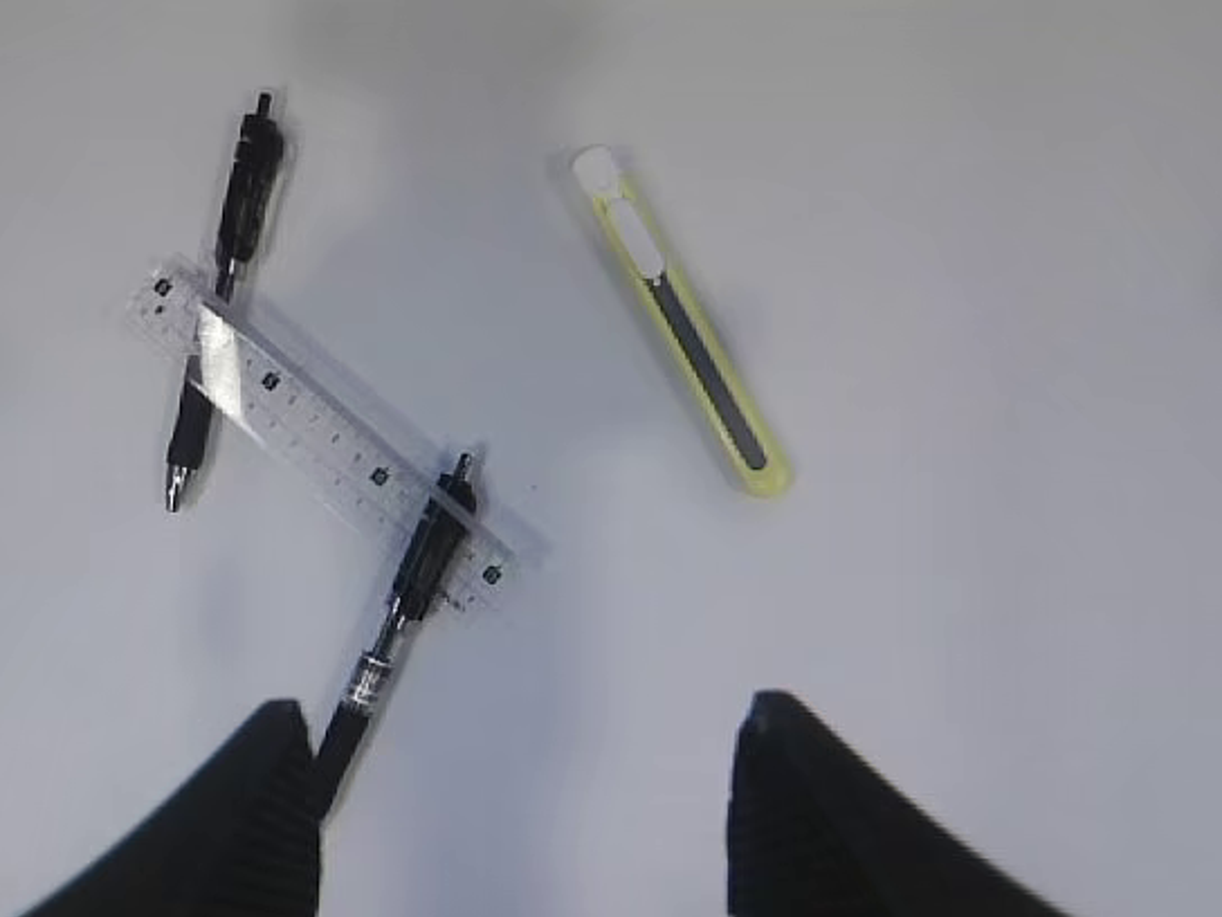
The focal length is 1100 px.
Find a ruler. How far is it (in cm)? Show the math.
Position in the image: (275, 383)
Endpoints: (151, 275), (506, 585)
Apparent size = √((506 - 151)² + (585 - 275)²) = 471 px
Real size ≈ 16.1 cm
Depth = focal length × real size / apparent size = 1100 × 16.1 / 471 = 37.6 cm
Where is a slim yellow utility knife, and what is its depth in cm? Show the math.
Position in the image: (659, 279)
Endpoints: (586, 149), (776, 494)
Apparent size = √((776 - 586)² + (494 - 149)²) = 394 px
Real size ≈ 12.8 cm
Depth = focal length × real size / apparent size = 1100 × 12.8 / 394 = 35.7 cm
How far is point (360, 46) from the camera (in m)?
0.384
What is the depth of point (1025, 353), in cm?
35.3
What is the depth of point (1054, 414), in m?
0.351
